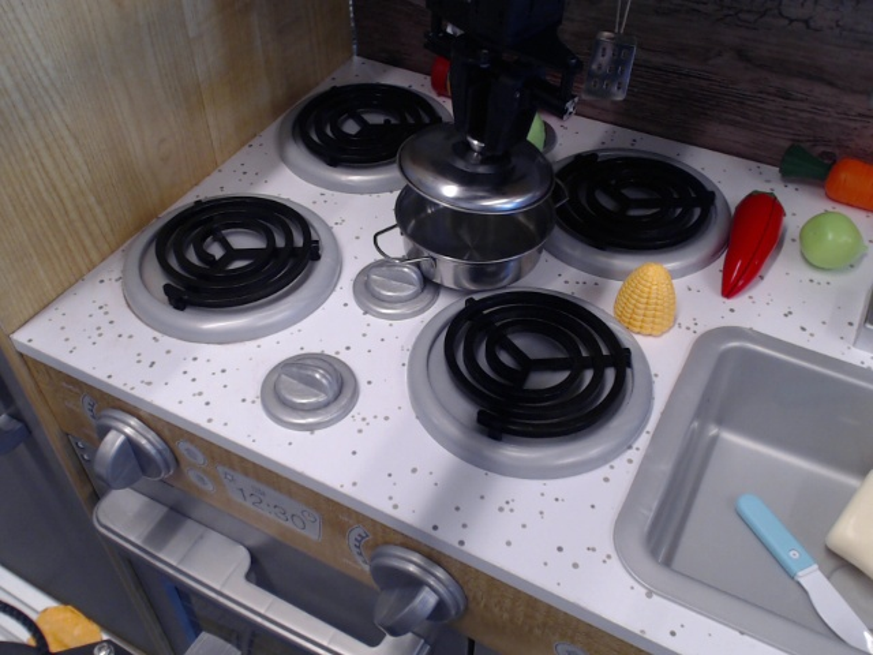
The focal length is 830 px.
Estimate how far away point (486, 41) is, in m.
0.421
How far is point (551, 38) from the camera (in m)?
0.424
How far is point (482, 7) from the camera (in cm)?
41.4
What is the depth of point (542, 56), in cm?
41.2
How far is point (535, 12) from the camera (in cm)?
41.8
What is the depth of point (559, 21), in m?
0.437
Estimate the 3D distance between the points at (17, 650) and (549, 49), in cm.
34.2
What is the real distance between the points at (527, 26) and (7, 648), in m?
0.348
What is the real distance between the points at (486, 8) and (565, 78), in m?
0.052
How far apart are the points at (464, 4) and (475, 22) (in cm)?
2.9
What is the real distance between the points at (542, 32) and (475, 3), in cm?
3.9
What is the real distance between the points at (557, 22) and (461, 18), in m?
0.050
